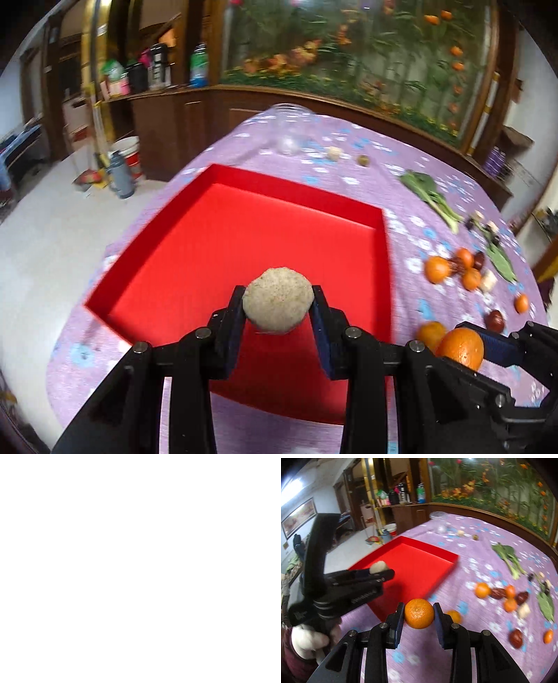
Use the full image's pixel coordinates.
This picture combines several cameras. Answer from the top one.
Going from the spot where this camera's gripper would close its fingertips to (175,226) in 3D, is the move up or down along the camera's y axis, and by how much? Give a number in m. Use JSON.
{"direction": "up", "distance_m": 0.045}

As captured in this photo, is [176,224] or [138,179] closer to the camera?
[176,224]

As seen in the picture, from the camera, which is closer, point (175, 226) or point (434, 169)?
point (175, 226)

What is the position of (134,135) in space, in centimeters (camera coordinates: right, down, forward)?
(-130.5, -90.6, 147.1)

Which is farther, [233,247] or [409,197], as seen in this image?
[409,197]

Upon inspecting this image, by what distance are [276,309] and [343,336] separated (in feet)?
0.110

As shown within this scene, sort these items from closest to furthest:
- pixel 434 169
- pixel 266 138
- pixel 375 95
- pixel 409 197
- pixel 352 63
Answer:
pixel 409 197 → pixel 266 138 → pixel 434 169 → pixel 352 63 → pixel 375 95

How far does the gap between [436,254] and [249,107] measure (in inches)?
51.34

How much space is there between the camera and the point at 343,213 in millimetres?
261

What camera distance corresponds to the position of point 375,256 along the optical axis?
0.223 metres

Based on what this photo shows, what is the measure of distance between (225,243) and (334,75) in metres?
1.317

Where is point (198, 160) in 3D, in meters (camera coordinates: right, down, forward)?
(-0.133, -0.125, 0.324)

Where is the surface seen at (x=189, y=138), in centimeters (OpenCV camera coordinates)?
(-61.2, -67.3, 128.5)

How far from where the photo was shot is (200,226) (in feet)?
0.744

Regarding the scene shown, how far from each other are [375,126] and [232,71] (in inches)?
38.28

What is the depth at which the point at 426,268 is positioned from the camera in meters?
0.215

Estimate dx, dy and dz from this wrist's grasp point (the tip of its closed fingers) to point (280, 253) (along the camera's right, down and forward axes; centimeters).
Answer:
(0.3, -1.6, 8.6)

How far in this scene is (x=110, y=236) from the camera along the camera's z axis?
1.086m

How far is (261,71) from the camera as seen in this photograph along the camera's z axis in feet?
3.396

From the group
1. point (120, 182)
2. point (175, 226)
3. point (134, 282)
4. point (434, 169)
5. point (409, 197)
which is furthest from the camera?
point (120, 182)

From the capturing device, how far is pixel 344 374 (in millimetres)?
65

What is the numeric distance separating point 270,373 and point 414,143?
148.2cm

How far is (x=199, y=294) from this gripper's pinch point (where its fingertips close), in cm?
8.2

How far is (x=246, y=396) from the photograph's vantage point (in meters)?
0.120

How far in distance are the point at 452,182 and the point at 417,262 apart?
45.8 cm

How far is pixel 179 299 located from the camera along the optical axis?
0.544 ft

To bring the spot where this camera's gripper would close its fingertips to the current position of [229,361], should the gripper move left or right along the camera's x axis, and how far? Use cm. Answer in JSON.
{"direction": "left", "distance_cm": 1.9}
